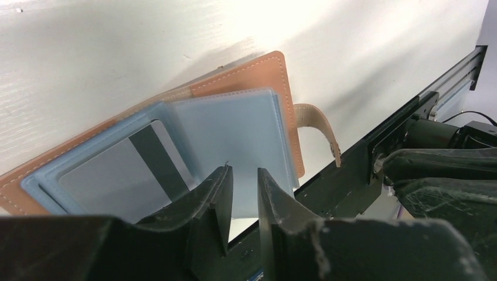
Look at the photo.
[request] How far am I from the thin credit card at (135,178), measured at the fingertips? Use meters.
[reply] 0.060 meters
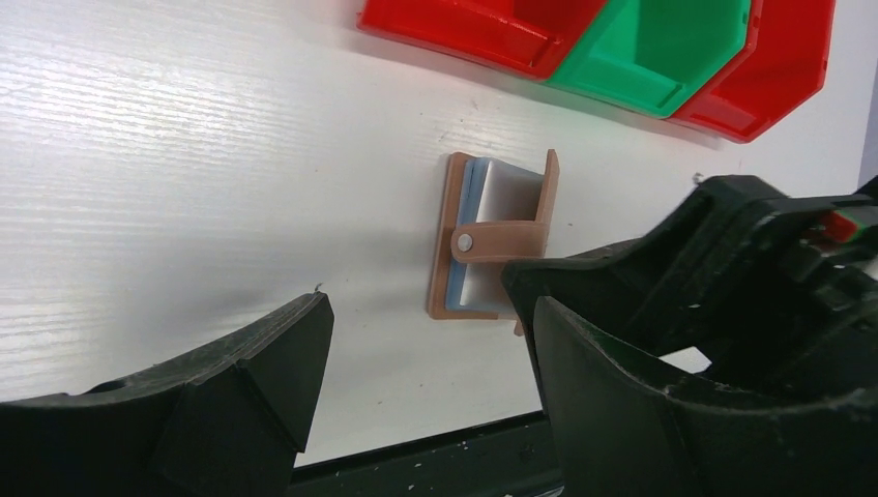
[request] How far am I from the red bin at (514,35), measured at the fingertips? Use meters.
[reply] 0.169 meters
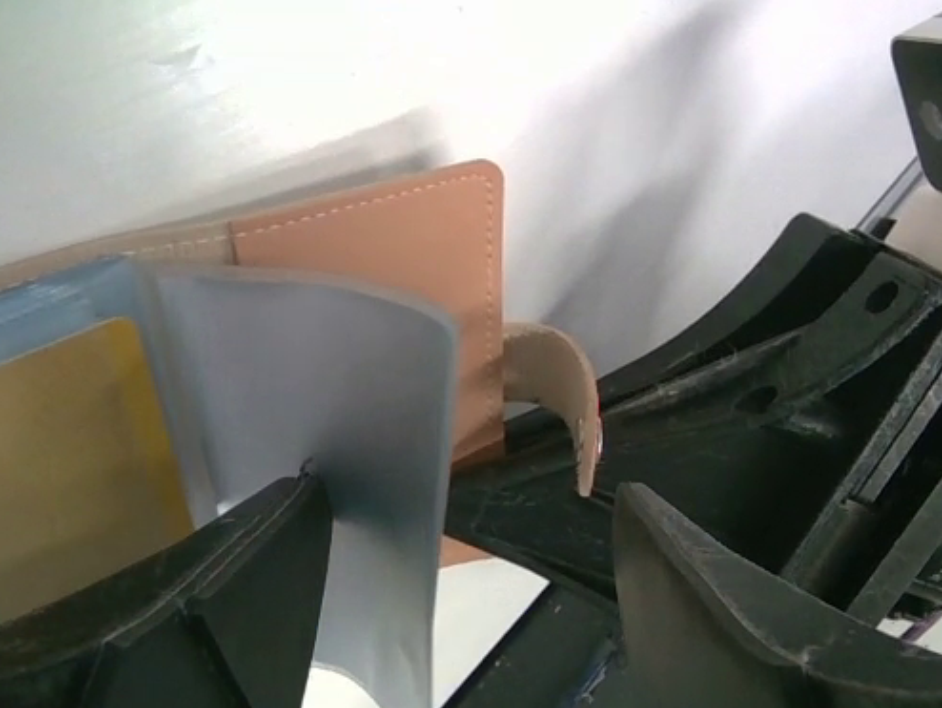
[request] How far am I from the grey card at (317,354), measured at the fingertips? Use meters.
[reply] 0.036 meters
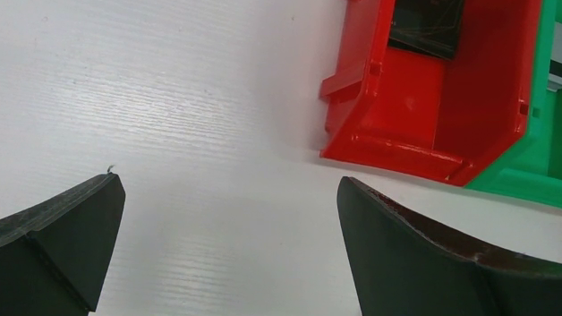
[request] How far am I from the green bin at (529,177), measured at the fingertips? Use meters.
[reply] 0.269 meters
